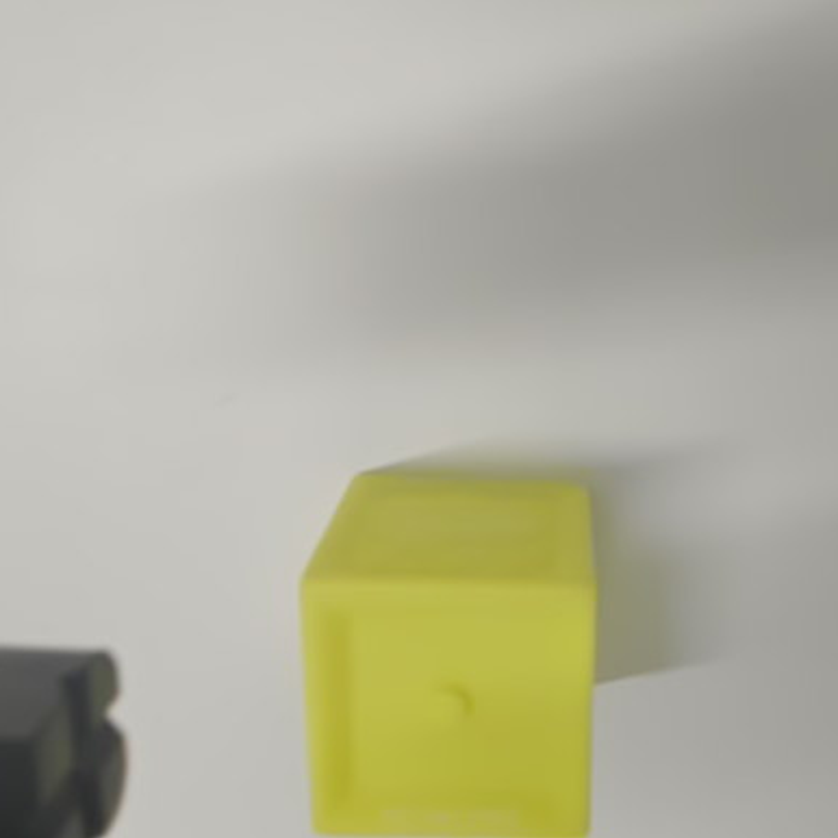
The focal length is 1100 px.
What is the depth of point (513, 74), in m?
0.223
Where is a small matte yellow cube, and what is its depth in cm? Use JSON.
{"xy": [450, 593], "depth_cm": 19.5}
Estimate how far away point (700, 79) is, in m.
0.223
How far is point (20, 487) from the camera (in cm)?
24.8
